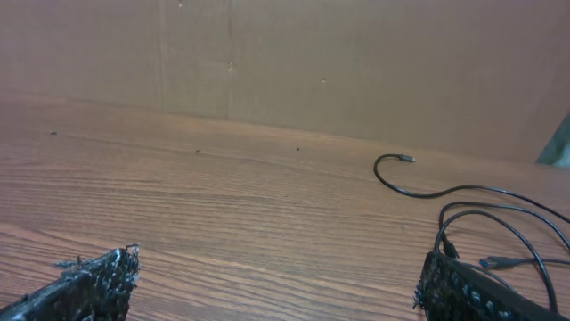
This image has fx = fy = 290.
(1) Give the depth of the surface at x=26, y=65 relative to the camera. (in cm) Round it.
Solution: 64 cm.
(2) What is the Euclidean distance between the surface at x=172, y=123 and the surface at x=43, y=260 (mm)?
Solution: 360 mm.
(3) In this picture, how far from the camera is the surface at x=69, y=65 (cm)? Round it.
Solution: 63 cm.
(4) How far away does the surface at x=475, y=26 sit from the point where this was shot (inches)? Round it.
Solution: 20 in.
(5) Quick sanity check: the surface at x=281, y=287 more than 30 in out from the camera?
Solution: No.
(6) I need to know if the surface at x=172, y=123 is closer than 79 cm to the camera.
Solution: Yes.
